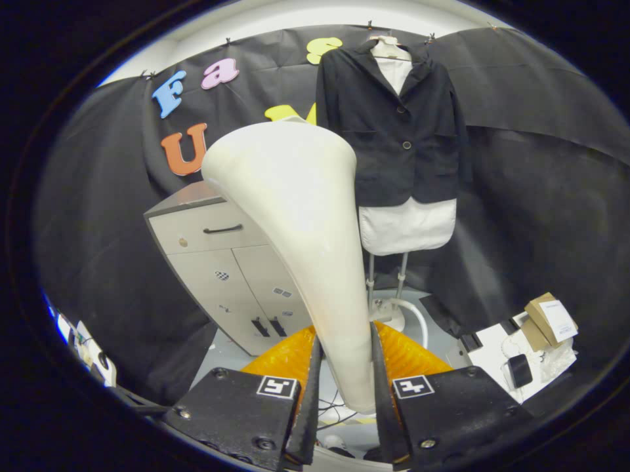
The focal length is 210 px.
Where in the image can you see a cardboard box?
[548,318]

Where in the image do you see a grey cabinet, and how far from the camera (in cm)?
(220, 261), 52.3 cm

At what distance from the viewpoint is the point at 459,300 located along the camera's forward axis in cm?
98.2

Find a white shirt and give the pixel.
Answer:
[407, 226]

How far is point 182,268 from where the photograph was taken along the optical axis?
0.531 meters

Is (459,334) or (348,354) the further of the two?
(459,334)

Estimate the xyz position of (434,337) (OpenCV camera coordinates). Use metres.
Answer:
(0.678, 0.701, 0.959)

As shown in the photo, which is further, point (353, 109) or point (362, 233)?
point (362, 233)

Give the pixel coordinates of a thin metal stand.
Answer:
(401, 276)

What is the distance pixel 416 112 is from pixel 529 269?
818mm

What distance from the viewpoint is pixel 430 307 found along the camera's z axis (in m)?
1.173

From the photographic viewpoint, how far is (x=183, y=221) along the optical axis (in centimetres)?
44.8

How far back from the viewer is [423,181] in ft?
1.699

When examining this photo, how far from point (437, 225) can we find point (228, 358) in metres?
1.350

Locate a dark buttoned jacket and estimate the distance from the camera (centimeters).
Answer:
(401, 131), 46.0 centimeters

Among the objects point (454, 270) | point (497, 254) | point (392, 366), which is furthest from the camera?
point (454, 270)

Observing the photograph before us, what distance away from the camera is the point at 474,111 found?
51.8cm

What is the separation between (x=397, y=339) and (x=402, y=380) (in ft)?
0.152

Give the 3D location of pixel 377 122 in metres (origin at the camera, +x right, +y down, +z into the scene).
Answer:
(0.144, -0.339, 0.451)

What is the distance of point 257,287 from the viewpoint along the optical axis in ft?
1.915

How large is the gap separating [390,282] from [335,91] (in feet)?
3.820

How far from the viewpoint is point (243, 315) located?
0.665 m

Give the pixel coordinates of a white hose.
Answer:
[414,314]
